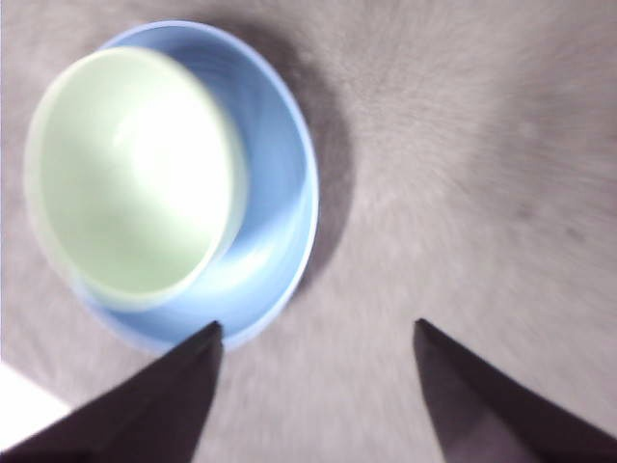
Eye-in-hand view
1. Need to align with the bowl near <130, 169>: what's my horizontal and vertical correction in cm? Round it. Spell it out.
Left: twelve centimetres and up: one centimetre.
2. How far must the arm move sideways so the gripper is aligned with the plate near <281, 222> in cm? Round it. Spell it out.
Left: two centimetres.
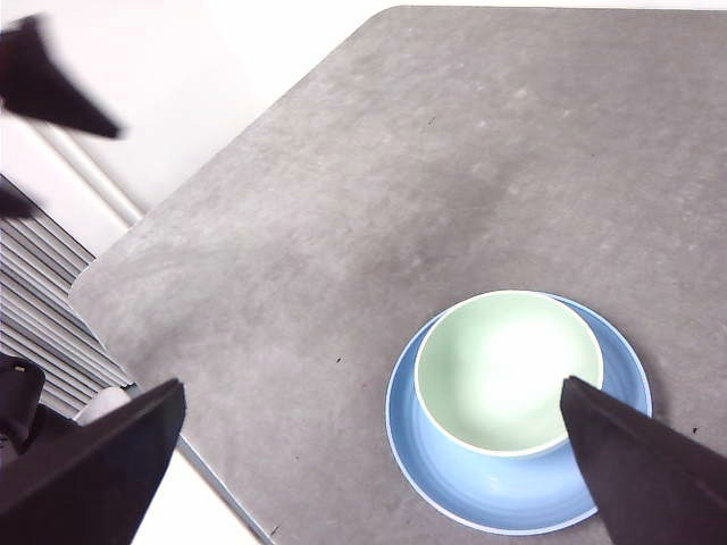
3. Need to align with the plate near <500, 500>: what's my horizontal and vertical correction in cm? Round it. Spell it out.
Right: nine centimetres and down: twenty-two centimetres.
